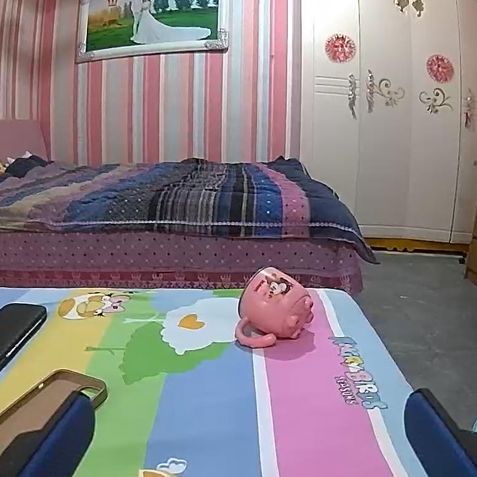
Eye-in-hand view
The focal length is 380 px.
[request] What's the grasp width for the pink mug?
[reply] Roughly 3.3 in.
